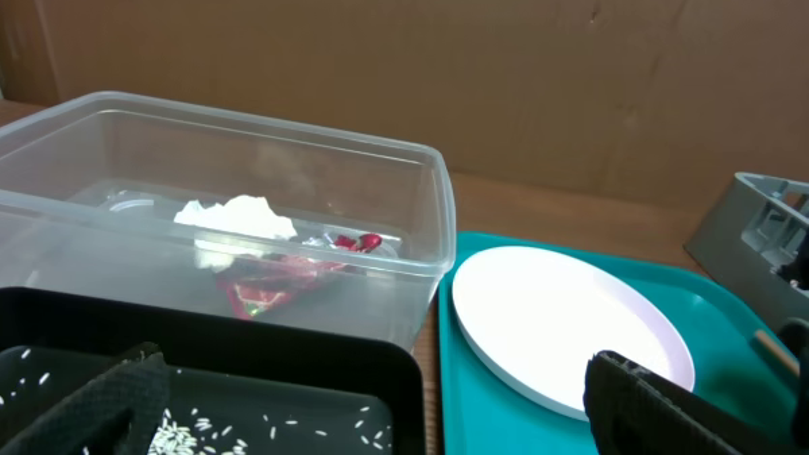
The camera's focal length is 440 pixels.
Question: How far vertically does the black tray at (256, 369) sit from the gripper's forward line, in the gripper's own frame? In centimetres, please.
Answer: 13.7 centimetres down

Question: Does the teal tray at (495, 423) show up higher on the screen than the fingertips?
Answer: no

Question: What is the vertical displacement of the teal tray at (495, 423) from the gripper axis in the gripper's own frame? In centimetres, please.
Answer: 17.1 centimetres down

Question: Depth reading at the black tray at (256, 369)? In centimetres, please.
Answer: 27.5 centimetres

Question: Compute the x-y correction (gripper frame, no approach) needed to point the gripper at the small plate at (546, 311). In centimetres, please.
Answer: 14.4 centimetres right and 16.9 centimetres down

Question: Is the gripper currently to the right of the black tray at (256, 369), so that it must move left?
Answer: yes

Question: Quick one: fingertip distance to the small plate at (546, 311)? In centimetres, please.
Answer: 32.0 centimetres

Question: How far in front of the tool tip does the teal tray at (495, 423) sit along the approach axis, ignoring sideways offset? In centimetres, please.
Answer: 12.1 centimetres

